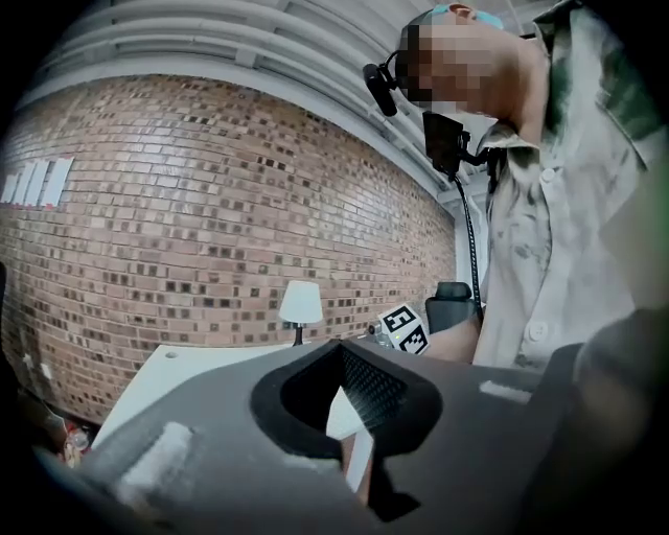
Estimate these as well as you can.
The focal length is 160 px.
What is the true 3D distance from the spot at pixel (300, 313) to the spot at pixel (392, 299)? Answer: 91.5 cm.
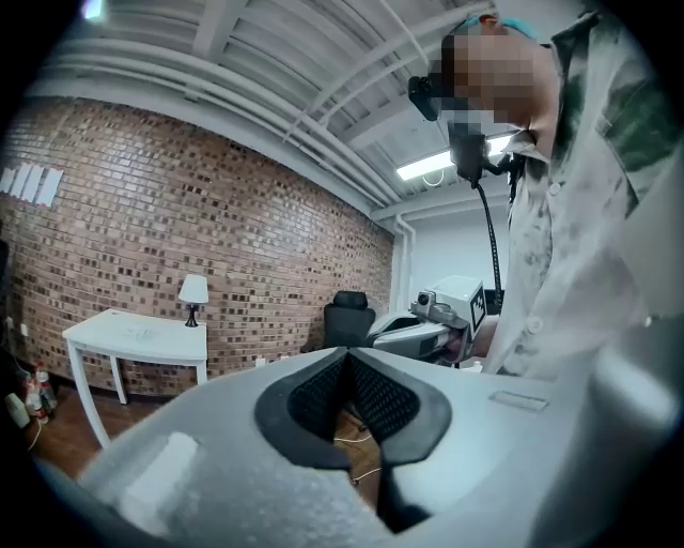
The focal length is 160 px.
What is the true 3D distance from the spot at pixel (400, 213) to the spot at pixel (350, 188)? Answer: 80.7 cm.
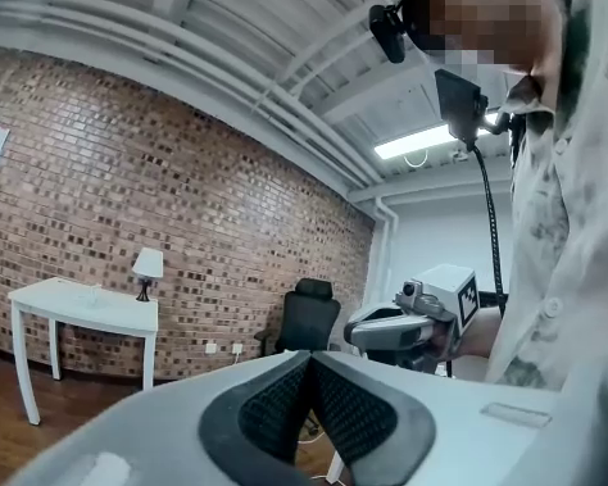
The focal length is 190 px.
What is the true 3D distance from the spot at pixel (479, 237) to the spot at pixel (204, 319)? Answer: 305.7 cm.
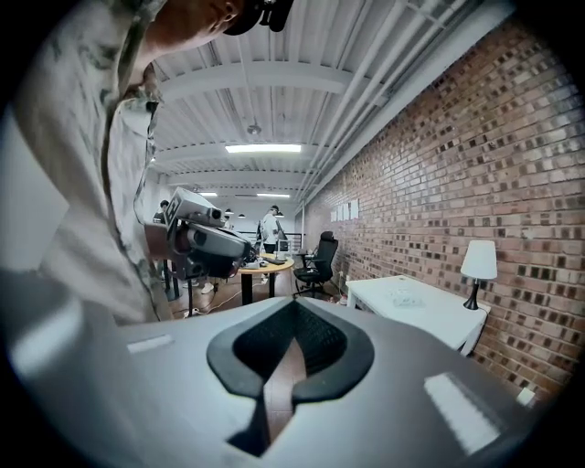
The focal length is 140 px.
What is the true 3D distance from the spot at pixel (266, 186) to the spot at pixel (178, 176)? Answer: 319.5 cm.
